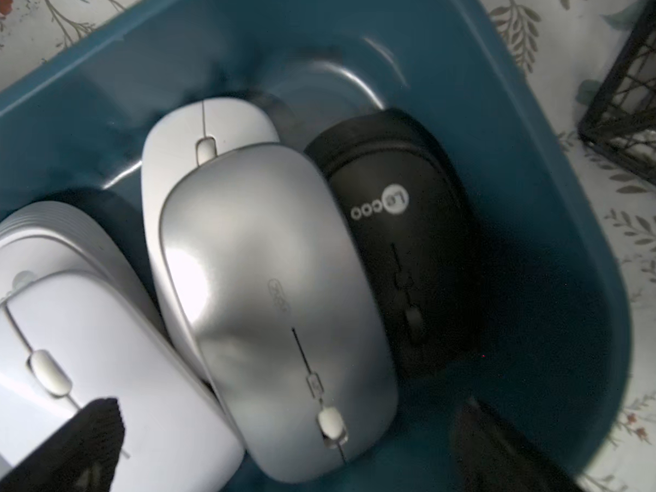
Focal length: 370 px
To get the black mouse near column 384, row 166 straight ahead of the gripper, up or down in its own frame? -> up
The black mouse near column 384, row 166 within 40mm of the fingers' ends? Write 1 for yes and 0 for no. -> 0
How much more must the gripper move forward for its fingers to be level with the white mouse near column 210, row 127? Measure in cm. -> 6.9
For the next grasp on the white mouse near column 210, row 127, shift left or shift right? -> left
